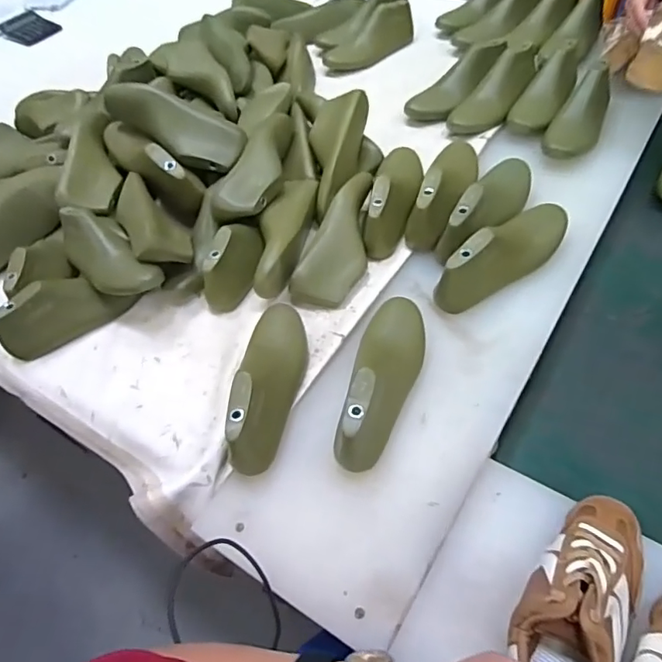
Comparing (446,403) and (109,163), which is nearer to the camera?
(446,403)

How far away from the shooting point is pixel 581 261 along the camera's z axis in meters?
0.756

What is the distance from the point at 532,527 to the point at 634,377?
286mm

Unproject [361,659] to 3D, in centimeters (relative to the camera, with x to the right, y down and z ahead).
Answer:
(1.9, 20.7, 30.6)

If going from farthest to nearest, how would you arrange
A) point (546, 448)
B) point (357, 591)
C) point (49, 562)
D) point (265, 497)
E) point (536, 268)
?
point (49, 562), point (536, 268), point (546, 448), point (265, 497), point (357, 591)

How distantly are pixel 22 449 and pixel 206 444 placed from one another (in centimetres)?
115.4

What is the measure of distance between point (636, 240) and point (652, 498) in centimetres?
42.1

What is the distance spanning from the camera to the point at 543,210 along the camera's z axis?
0.737 m

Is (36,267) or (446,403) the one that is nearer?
(446,403)

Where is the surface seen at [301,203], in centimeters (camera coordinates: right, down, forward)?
(-4.7, -19.6, 79.1)

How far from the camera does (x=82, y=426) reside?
2.164 feet

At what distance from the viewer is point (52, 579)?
1.215 m

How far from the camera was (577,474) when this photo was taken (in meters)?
0.601

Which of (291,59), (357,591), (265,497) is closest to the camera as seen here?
(357,591)

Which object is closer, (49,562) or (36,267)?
(36,267)

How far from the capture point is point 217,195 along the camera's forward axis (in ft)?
2.526

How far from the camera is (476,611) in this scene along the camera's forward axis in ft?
1.585

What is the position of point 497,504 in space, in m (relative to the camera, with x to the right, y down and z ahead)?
(0.177, 0.187, 0.538)

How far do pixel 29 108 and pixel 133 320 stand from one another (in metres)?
0.612

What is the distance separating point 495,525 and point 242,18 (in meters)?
1.308

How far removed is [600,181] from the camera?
2.786 ft

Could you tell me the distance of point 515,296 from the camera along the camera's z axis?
2.284 ft

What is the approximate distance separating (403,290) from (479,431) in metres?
0.240
